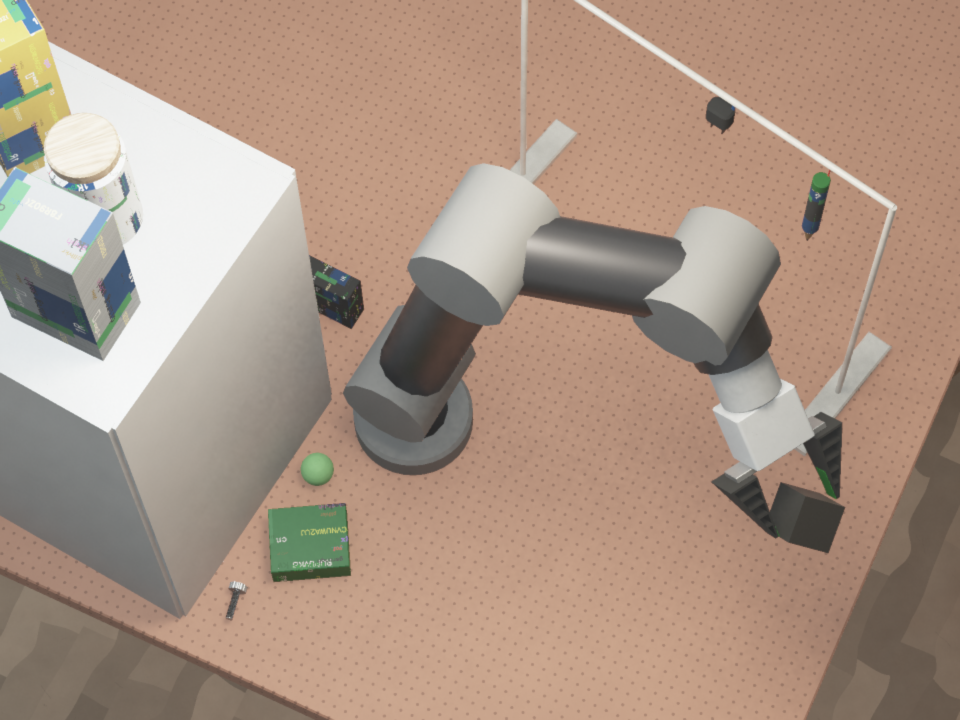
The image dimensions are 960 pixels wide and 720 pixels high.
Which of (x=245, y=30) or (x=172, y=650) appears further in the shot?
(x=245, y=30)

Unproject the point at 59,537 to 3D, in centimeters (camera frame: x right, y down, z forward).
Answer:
(-43.2, 18.2, 244.8)

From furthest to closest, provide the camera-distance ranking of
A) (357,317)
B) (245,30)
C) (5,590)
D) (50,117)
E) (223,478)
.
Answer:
(5,590) > (245,30) > (357,317) > (223,478) > (50,117)

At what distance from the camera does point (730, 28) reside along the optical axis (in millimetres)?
2759

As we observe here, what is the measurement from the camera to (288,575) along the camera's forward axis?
2.462 meters

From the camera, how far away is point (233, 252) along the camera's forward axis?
2.092 m

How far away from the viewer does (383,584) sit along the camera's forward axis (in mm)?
2475

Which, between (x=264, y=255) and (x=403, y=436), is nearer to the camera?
(x=264, y=255)

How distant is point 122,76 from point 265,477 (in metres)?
0.552

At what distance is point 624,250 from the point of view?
207.4 centimetres

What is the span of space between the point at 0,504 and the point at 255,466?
27.3 centimetres

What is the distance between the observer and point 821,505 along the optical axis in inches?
86.44

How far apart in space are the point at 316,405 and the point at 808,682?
0.588m

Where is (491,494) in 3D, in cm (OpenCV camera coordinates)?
(1.2, 14.2, 251.7)

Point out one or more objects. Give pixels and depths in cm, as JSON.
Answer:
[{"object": "bolt", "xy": [236, 591], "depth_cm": 246.0}, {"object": "ball", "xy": [317, 469], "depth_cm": 249.5}]

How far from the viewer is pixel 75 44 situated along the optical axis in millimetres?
2760

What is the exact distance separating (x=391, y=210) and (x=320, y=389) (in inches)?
10.25

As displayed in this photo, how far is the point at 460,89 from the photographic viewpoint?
2729 mm
